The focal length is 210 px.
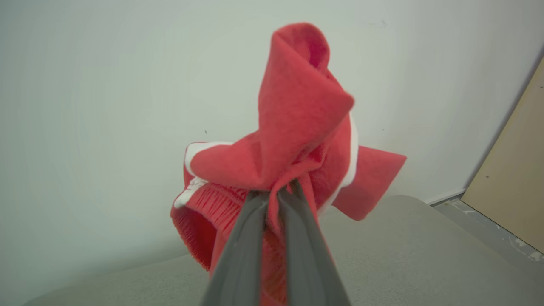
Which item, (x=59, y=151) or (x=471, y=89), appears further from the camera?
(x=471, y=89)

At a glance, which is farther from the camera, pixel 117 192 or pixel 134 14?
pixel 117 192

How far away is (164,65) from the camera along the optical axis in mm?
387

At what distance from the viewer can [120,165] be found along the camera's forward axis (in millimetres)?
435

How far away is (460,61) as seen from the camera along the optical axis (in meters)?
0.672

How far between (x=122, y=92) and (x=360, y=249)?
24.51 inches

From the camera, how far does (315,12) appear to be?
0.438 m

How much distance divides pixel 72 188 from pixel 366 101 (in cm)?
76.4

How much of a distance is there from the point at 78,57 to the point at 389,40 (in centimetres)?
69.5

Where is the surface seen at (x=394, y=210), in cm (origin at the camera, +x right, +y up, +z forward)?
(38.3, -15.1, 64.2)

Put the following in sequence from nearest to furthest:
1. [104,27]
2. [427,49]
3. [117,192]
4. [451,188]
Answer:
[104,27]
[117,192]
[427,49]
[451,188]

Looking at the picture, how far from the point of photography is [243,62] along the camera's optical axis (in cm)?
43.5

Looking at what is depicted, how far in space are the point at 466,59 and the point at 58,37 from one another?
1.097m

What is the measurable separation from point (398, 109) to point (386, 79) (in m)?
0.127

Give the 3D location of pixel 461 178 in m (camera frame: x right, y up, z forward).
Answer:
(1.001, -0.085, 1.060)

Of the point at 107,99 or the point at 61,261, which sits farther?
the point at 61,261

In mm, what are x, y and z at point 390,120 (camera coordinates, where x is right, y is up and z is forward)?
(391, 139, 679)

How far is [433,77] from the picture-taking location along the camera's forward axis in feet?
2.167

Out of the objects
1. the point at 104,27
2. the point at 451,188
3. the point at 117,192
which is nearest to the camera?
the point at 104,27

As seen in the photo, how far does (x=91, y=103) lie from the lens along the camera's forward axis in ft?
1.213

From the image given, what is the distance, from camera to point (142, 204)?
49.0 cm

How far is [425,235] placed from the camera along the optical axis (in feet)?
1.816

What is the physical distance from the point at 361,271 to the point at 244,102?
463 millimetres
